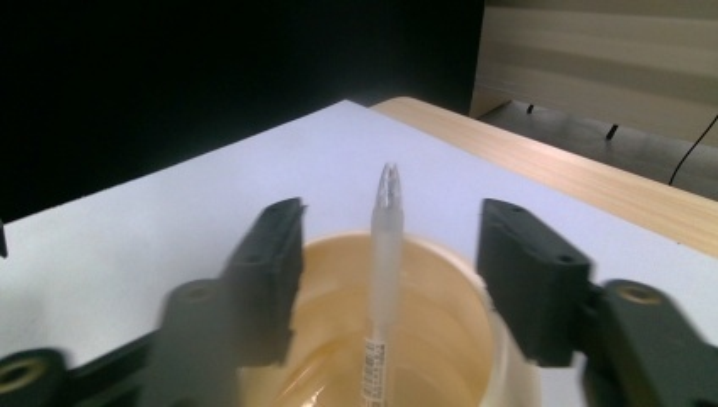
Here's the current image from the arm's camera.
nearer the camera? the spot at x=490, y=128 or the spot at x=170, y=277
the spot at x=170, y=277

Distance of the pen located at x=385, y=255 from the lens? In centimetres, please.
13.4 centimeters

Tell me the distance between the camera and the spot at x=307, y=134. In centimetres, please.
44.5 centimeters

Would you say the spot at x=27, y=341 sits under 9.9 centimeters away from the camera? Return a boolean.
false

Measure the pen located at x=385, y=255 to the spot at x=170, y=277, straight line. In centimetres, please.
21.0 centimeters

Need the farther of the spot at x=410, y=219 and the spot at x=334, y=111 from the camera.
the spot at x=334, y=111

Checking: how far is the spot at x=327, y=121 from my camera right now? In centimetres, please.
47.1 centimeters

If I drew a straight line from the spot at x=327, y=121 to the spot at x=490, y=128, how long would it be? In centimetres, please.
20.3 centimeters

